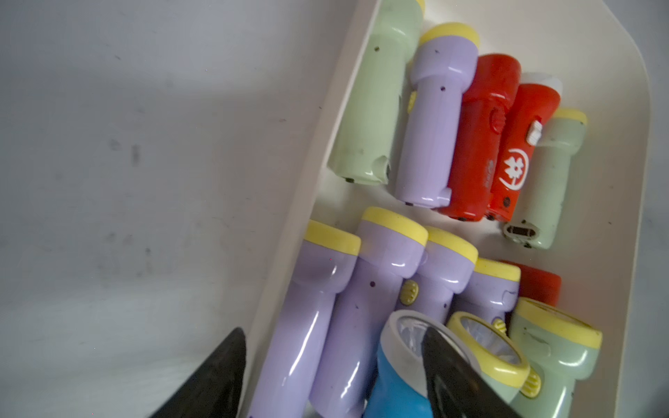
> When you look at this photo, can you tell me which of the two, point (565,382) or point (75,331), is positioned farther away from the camera that took it?
Between point (75,331) and point (565,382), the one that lies farther from the camera is point (565,382).
> Checking: how far is point (260,125) from my camera right now in inches? A rough figure will do.
The z-distance from the camera to point (260,125) is 6 inches.
> So how far away from us is point (264,163) in this picture in inches? A rough figure will do.
Point (264,163) is at a depth of 6 inches.
